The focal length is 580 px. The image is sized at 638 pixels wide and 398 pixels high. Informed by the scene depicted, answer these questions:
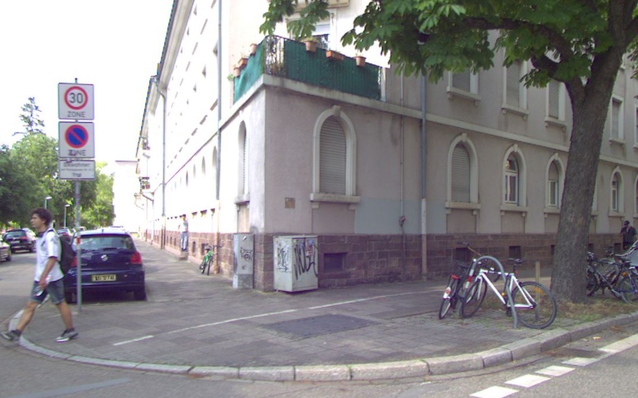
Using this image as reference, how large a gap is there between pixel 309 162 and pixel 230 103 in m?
3.99

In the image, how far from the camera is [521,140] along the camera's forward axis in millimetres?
18891

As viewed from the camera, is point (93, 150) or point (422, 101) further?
point (422, 101)

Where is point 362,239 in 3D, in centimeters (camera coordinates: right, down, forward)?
(96, 88, 1311)

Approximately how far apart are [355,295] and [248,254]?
7.68 ft

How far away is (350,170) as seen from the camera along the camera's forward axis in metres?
13.1

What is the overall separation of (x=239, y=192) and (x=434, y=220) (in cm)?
524

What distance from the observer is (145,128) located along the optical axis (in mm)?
52490

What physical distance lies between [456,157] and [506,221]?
3.20 metres

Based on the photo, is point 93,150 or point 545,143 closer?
point 93,150

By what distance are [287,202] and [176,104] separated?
64.7 ft

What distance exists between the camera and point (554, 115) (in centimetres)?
2050

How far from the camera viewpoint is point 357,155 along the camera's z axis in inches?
515

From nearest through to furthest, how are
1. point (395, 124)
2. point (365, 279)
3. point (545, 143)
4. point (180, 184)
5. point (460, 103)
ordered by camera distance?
point (365, 279) < point (395, 124) < point (460, 103) < point (545, 143) < point (180, 184)

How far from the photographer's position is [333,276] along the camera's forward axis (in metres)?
12.4

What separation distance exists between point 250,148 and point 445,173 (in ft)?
19.3

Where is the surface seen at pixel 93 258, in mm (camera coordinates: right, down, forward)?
(-4423, 1125, 10858)

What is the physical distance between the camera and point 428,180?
15.1 m

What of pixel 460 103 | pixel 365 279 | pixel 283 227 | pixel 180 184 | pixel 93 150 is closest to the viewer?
pixel 93 150

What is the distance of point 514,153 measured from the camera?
1888 cm

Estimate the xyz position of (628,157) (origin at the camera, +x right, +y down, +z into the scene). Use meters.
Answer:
(12.85, -1.63, 25.69)

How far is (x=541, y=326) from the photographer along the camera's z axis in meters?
8.57

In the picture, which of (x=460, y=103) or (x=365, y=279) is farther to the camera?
(x=460, y=103)
